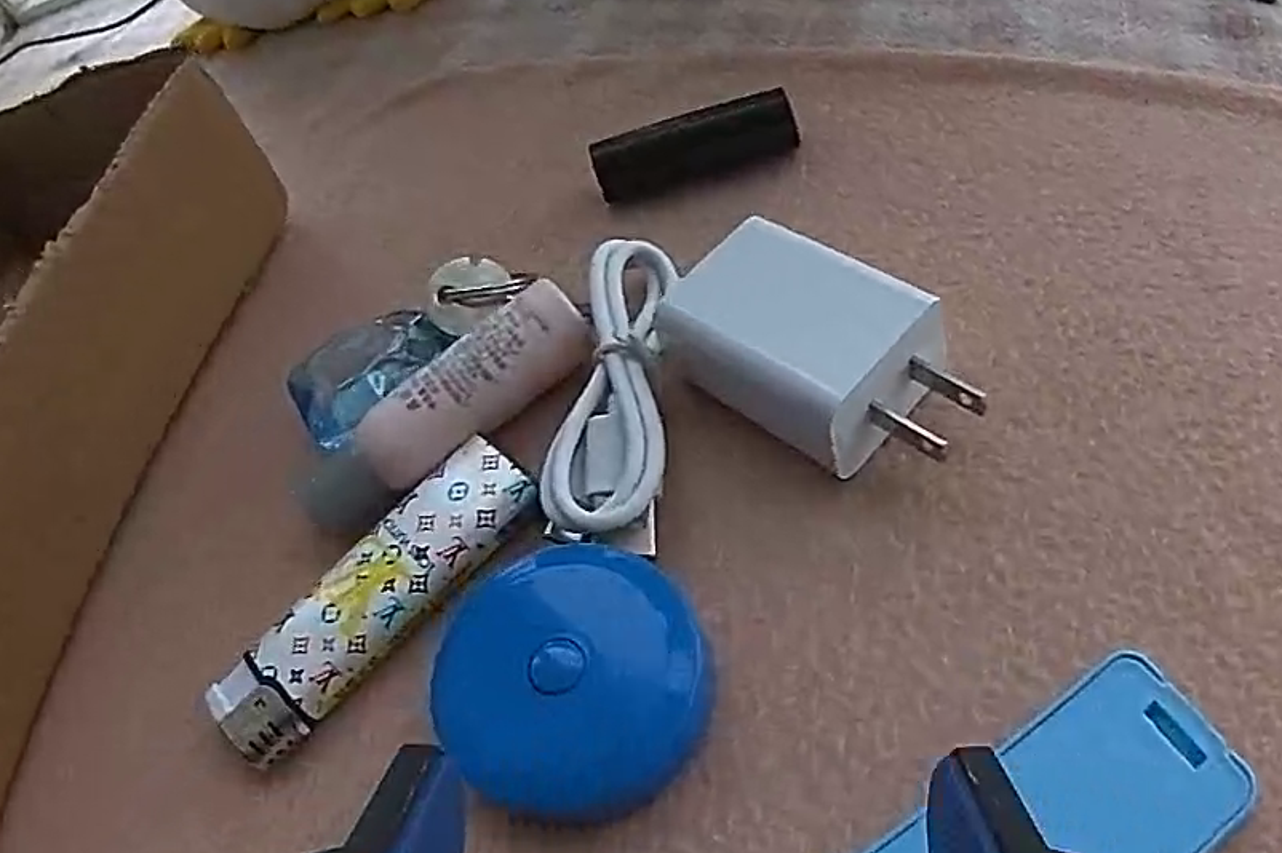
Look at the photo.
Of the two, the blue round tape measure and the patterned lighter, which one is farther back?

Probably the patterned lighter.

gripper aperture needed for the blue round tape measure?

Around 4.9 cm across.

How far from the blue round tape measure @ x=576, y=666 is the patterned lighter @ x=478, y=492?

Just about 4.8 cm.

